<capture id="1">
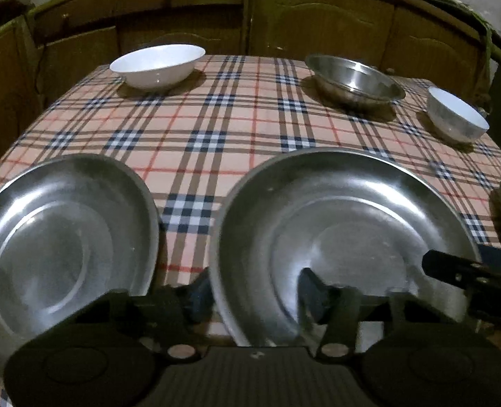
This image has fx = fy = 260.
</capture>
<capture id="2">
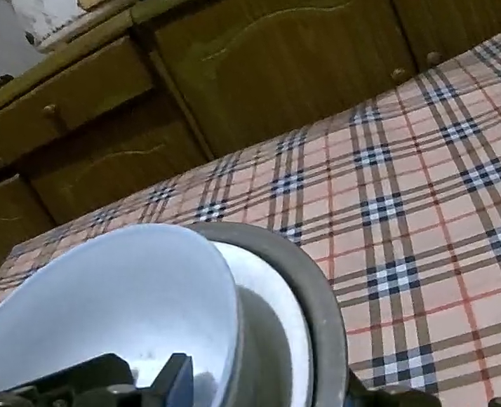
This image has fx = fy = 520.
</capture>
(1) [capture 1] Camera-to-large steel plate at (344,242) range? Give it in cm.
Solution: Approx. 18.8 cm
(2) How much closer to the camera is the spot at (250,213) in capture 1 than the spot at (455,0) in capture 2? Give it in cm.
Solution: 52.4 cm
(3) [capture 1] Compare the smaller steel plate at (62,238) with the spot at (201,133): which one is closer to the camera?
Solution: The smaller steel plate at (62,238)
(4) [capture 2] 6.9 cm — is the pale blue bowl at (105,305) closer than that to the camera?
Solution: No
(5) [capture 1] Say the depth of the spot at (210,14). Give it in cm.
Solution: Approx. 55.2 cm
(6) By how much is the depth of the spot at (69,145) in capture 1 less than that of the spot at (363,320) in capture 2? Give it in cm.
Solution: 10.4 cm
